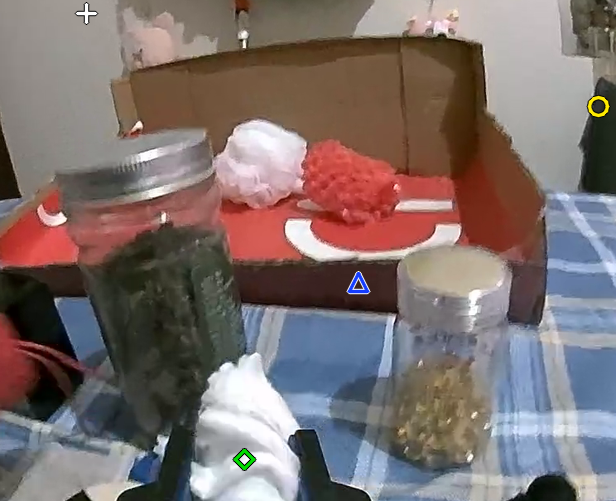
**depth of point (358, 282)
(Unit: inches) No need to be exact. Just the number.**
10

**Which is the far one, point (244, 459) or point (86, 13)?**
point (86, 13)

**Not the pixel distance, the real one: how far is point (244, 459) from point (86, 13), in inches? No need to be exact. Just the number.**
62

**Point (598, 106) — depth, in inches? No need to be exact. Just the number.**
44

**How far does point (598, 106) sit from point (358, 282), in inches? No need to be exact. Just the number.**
47

